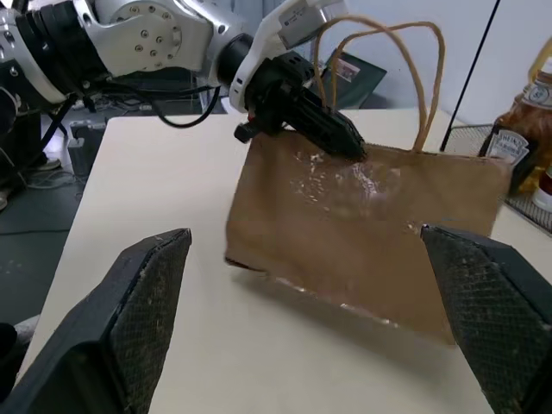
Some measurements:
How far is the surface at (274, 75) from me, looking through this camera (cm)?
I'd estimate 25 cm.

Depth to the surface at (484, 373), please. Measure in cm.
Looks like 7 cm.

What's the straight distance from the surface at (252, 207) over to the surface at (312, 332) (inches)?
5 in

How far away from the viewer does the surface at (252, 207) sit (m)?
I'd estimate 0.30 m.

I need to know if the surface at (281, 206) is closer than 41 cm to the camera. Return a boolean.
true

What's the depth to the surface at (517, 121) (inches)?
Around 19 in.

